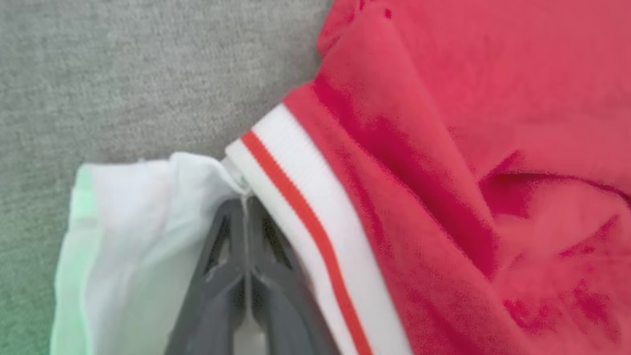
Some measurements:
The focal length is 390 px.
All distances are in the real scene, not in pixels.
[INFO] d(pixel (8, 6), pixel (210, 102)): 0.06m
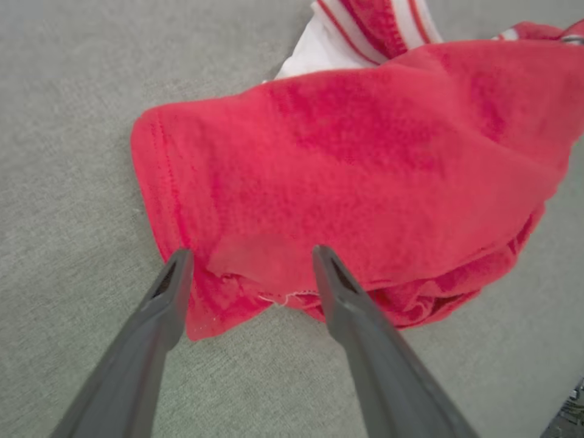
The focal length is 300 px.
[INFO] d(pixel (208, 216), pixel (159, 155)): 0.04m
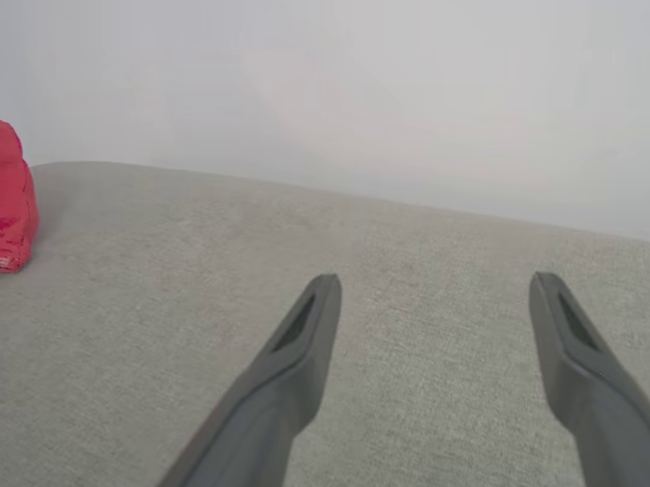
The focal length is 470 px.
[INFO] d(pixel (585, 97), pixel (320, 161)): 0.32m
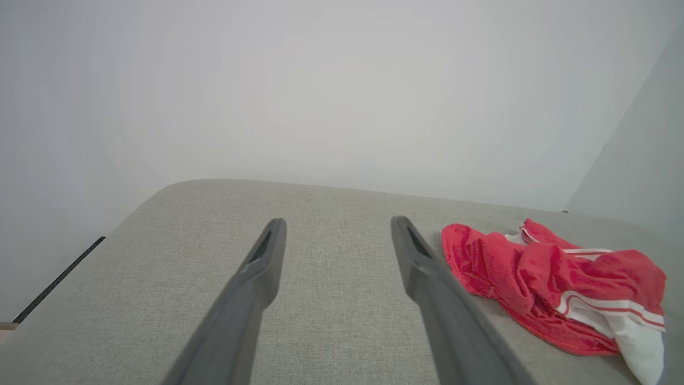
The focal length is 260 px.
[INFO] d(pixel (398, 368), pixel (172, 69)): 0.63m
